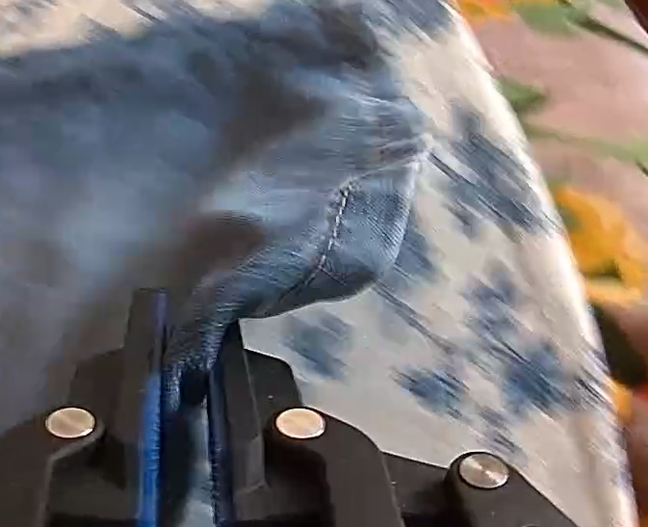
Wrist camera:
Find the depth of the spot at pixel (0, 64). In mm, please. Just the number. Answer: 241
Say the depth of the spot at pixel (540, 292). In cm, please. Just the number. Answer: 18.2
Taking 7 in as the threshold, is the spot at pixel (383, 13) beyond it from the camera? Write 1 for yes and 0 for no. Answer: 1
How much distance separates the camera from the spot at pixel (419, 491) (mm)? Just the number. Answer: 81
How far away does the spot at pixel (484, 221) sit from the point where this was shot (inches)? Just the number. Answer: 7.8
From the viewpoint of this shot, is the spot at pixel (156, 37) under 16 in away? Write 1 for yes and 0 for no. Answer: 1
